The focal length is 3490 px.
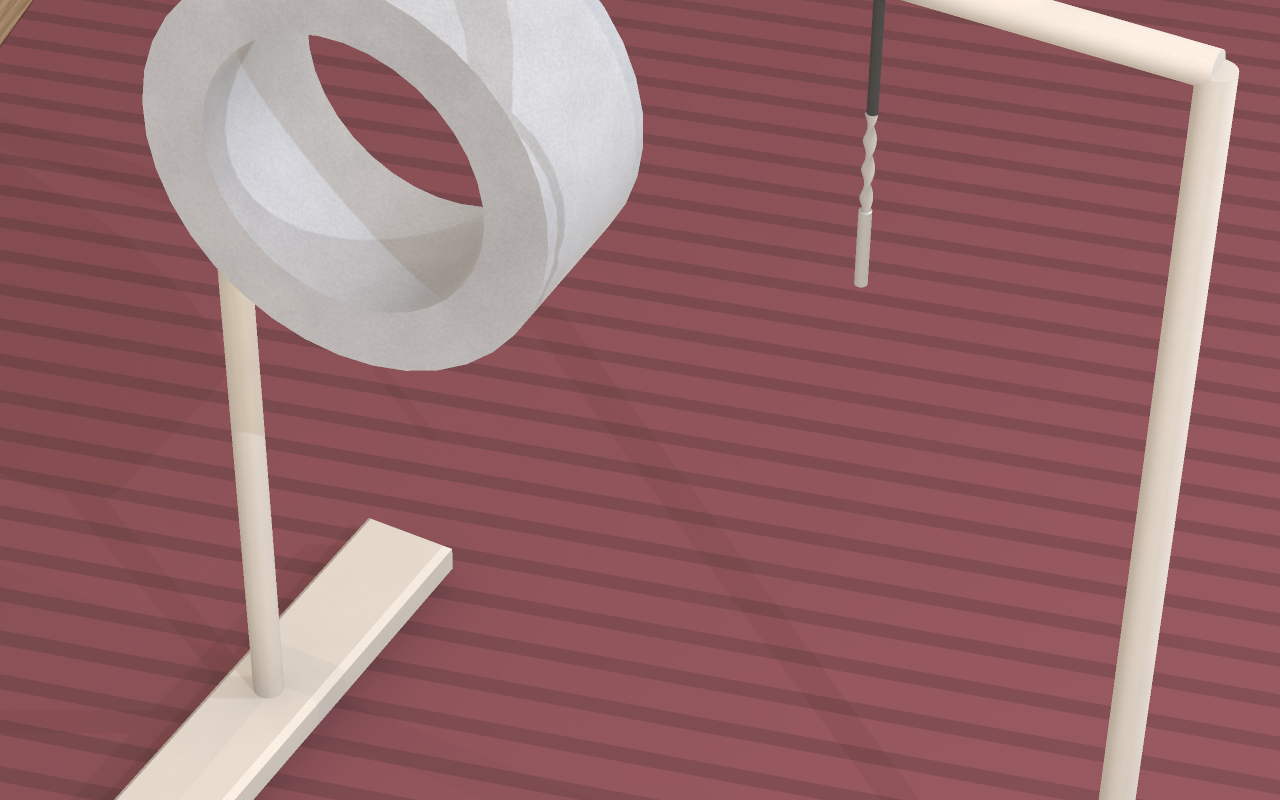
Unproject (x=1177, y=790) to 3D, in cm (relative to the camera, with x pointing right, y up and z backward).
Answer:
(15.6, -11.3, -101.2)

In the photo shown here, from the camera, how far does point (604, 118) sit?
0.807 m

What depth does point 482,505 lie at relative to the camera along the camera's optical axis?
43.54 inches

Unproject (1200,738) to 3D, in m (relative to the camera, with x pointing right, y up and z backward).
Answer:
(0.165, -0.100, -1.028)

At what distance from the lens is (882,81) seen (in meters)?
1.292

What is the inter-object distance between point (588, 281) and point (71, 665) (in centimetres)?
24.5

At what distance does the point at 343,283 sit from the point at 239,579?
0.256m

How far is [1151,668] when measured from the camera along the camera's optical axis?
33.18 inches

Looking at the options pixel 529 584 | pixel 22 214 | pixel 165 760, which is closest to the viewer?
pixel 165 760

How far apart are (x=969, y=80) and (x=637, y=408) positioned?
22.8 cm

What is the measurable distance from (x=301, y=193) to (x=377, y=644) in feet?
0.742

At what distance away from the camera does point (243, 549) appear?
0.982 metres

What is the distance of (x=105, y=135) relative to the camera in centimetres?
126.0

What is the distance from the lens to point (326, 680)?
102.3 cm

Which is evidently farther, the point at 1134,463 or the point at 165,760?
the point at 1134,463

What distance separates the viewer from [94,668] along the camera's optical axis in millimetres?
1047

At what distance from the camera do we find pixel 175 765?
3.266 ft

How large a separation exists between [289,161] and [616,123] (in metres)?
0.091

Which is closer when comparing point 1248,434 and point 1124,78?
point 1248,434

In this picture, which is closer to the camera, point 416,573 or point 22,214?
point 416,573

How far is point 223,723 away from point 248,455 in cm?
9.4

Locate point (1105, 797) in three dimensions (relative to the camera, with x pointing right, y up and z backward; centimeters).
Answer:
(11.6, -9.9, -87.1)

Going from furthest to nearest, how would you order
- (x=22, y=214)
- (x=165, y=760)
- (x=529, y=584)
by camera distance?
(x=22, y=214) → (x=529, y=584) → (x=165, y=760)
